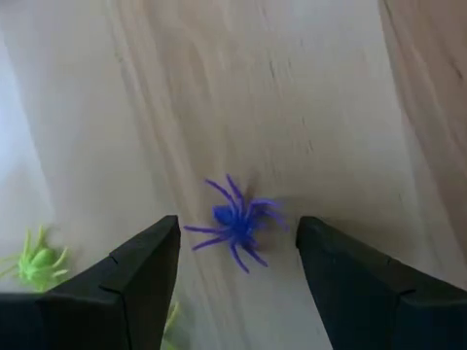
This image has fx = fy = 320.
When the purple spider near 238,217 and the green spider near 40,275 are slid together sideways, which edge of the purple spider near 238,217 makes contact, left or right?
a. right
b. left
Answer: b.
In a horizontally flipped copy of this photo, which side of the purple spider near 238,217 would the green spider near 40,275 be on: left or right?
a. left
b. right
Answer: b.
